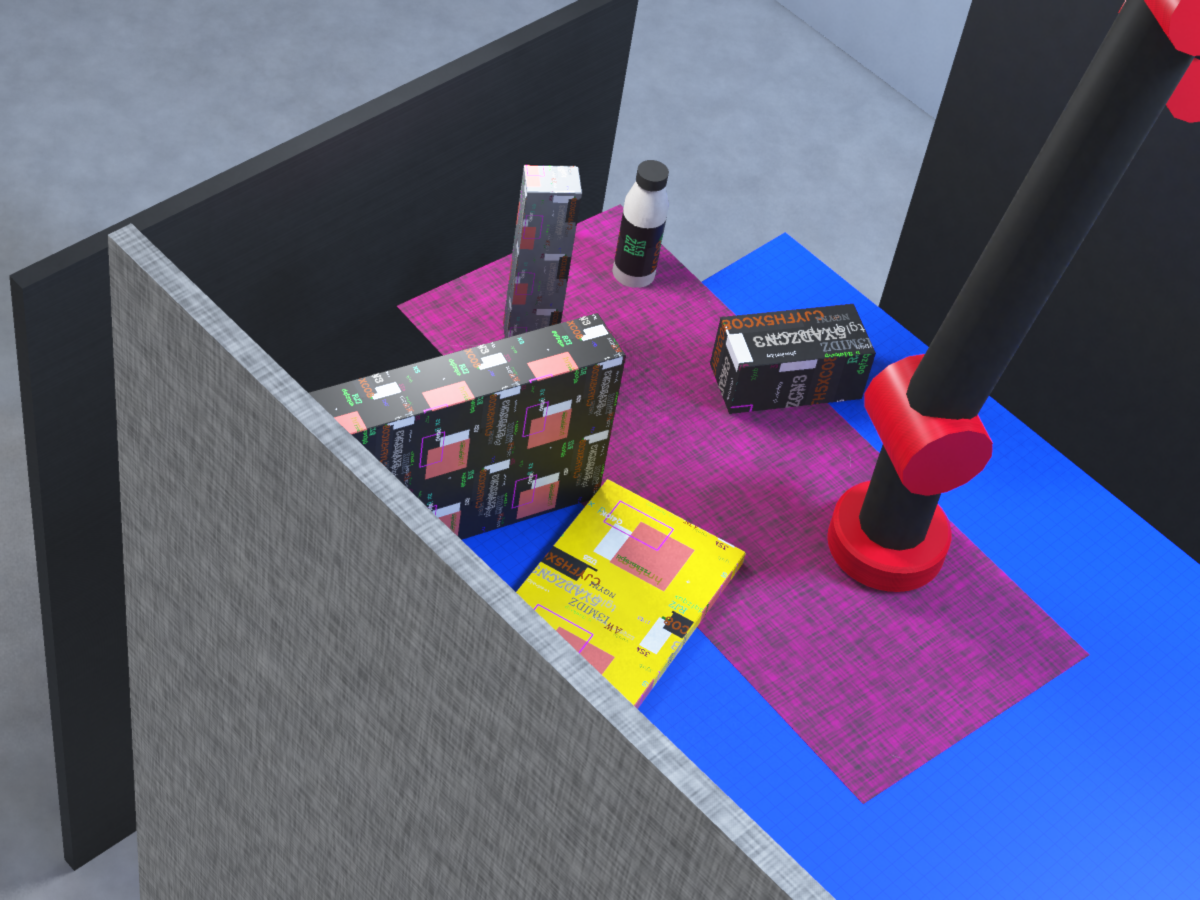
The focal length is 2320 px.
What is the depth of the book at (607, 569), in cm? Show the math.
Real span ≈ 14.7 cm
Endpoints: (561, 536), (692, 631)
Apparent span = √((692 - 561)² + (631 - 536)²) = 162 px
Depth = focal length · real span / apparent span = 2320 · 14.7 / 162 = 210.5 cm
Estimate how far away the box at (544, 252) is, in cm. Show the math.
Real span ≈ 5.5 cm
Endpoints: (513, 248), (571, 256)
Apparent span = √((571 - 513)² + (256 - 248)²) = 59 px
Depth = focal length · real span / apparent span = 2320 · 5.5 / 59 = 216.3 cm
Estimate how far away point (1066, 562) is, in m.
2.124
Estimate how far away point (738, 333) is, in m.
2.170
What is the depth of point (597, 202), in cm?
259.3
